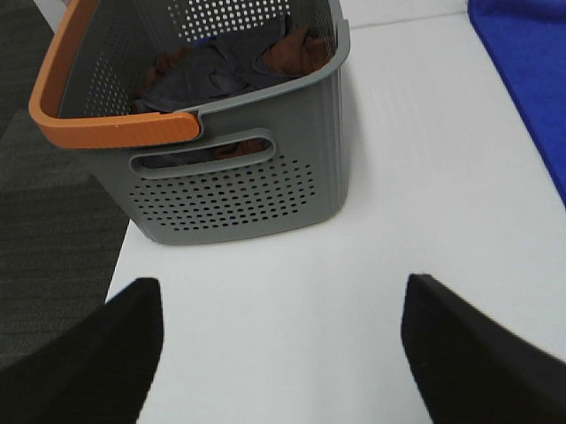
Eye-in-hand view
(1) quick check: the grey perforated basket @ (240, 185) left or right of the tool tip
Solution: Left
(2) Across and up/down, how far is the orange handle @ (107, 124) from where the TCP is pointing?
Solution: Left by 12.3 centimeters and up by 0.6 centimeters
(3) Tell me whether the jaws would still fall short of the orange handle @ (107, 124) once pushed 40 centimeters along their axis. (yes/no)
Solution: No
